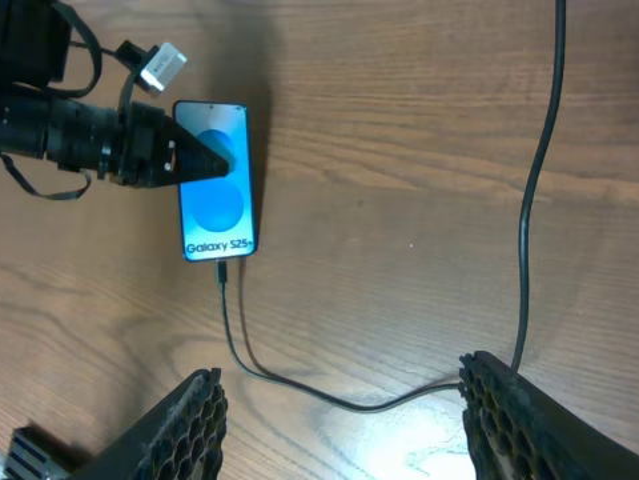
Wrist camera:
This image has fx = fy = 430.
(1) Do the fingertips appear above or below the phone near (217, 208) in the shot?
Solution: below
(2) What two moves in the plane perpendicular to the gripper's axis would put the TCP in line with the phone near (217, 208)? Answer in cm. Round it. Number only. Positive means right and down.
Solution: [-11, 8]
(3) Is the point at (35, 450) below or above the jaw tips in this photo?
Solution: below
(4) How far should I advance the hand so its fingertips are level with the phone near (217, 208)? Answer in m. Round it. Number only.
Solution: 0.34
